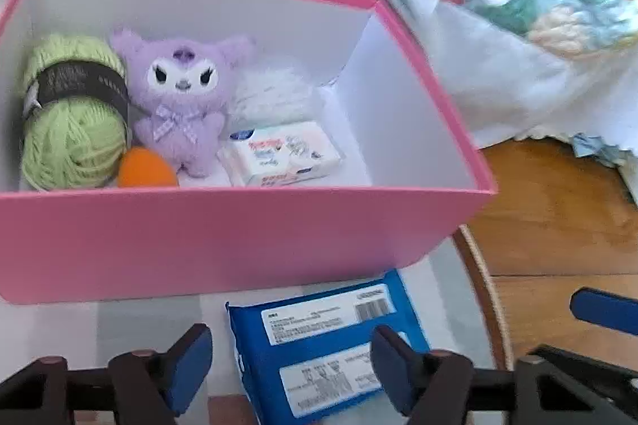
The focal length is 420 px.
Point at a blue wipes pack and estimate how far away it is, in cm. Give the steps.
Location: (305, 366)
Endpoints: (308, 295), (351, 406)
Apparent span = √((351 - 308)² + (406 - 295)²) = 119 px
Actual span ≈ 7.0 cm
Distance = focal length × actual span / apparent span = 420 × 7.0 / 119 = 24.7 cm
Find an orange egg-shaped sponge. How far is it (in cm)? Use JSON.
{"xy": [141, 167], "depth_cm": 24.1}
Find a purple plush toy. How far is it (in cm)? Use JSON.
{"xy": [182, 81], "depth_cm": 25.4}
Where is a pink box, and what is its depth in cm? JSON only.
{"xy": [201, 249], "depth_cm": 19.2}
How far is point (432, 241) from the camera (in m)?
0.252
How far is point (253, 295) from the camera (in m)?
0.255
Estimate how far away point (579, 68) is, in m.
0.322
